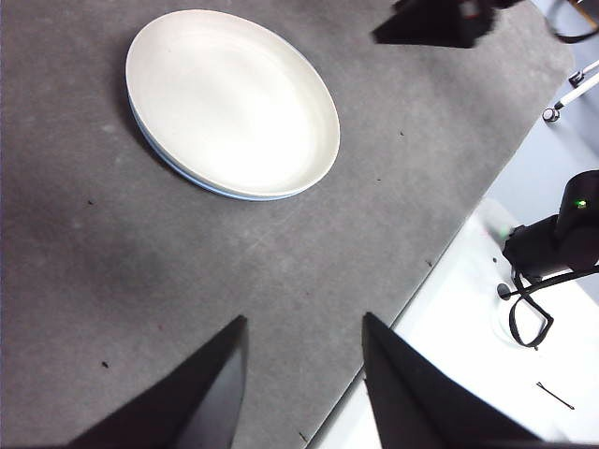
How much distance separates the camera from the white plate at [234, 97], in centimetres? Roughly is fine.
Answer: 42cm
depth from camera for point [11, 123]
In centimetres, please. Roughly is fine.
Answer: 32cm
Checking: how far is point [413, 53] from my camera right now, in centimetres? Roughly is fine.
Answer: 58cm
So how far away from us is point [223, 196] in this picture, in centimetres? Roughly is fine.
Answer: 38cm
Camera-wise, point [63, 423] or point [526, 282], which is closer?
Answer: point [63, 423]
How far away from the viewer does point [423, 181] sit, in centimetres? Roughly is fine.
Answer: 50cm
